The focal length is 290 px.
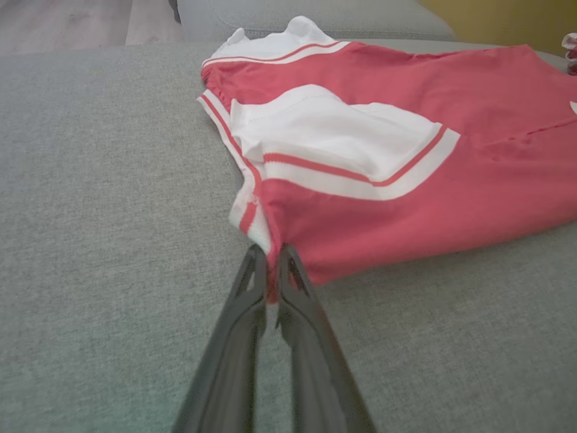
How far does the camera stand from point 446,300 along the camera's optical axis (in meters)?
0.147

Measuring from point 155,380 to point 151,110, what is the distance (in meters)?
0.182

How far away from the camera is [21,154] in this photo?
168 mm

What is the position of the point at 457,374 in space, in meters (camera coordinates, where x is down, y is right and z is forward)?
(0.069, 0.074, 0.127)

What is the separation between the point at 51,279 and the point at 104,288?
0.081 feet

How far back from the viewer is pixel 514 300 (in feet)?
0.504

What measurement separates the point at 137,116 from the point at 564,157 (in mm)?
312

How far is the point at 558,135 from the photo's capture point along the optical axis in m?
0.241

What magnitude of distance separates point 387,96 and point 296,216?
0.189 metres

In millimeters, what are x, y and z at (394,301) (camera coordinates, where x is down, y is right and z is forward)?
(41, 51, 142)

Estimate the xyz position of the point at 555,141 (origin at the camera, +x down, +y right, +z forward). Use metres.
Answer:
(-0.059, 0.207, 0.234)

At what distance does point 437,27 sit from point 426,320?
730mm

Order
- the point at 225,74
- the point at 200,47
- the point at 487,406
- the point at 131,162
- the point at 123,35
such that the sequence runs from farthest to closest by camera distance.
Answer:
the point at 123,35 → the point at 200,47 → the point at 225,74 → the point at 131,162 → the point at 487,406

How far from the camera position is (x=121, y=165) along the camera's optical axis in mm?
170

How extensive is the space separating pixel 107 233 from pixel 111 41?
5.011 ft

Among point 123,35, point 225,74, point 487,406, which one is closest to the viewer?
point 487,406

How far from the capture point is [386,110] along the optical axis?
0.705 feet

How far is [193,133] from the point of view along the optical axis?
197 mm

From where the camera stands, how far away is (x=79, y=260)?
0.129 m

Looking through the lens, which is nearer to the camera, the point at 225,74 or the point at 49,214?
the point at 49,214

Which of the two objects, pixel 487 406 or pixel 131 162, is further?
pixel 131 162

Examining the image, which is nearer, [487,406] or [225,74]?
[487,406]

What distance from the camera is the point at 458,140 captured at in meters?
0.197
